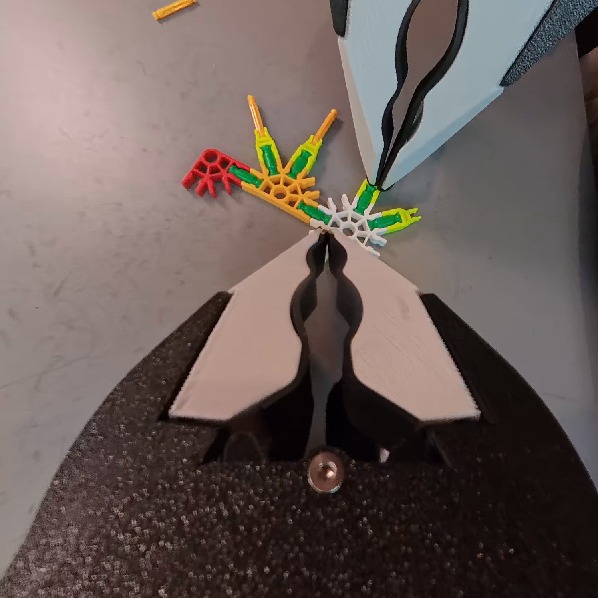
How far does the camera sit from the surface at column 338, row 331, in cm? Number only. 15.2
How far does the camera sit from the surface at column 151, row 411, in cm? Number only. 7.1
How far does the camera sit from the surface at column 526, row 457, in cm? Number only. 5.7
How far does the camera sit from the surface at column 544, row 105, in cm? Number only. 17.1
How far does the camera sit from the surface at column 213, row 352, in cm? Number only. 8.2
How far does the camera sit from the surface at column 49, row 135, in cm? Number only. 16.3
